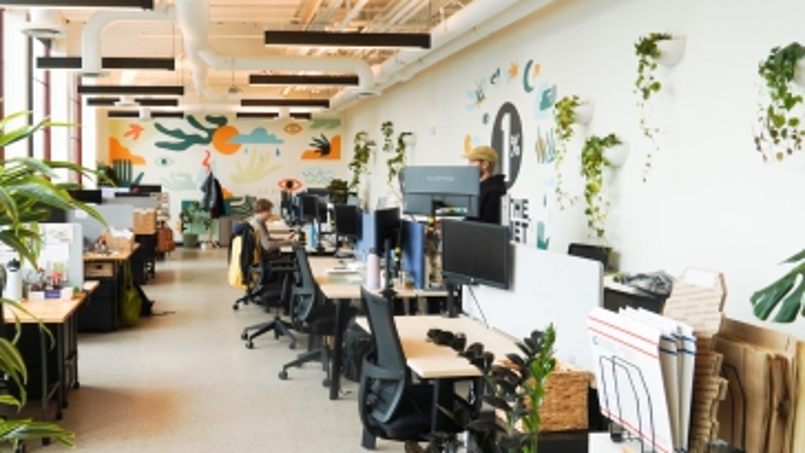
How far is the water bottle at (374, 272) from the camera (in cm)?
573.8
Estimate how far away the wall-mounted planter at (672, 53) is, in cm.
564.1
